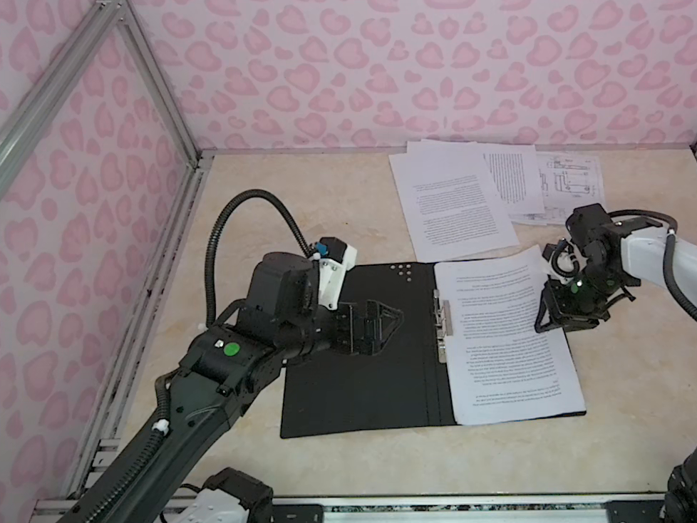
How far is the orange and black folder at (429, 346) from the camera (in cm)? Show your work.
Opposite edges: (424, 260), (434, 431)
Real span ≈ 31.2 cm
Span in pixels = √((434 − 424)² + (431 − 260)²) = 171 px
Focal length ≈ 530 px
Depth = focal length × real span ÷ span in pixels = 530 × 31.2 ÷ 171 = 96.7 cm
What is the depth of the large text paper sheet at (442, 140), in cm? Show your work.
Opposite edges: (408, 140), (476, 140)
Real span ≈ 15.8 cm
Span in pixels = 476 − 408 = 68 px
Depth = focal length × real span ÷ span in pixels = 530 × 15.8 ÷ 68 = 123.1 cm
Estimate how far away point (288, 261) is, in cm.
61.4
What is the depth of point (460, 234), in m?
1.08
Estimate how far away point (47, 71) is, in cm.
80.2
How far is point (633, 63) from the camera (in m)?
1.10
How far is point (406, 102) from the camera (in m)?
1.17
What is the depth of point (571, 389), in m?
0.86
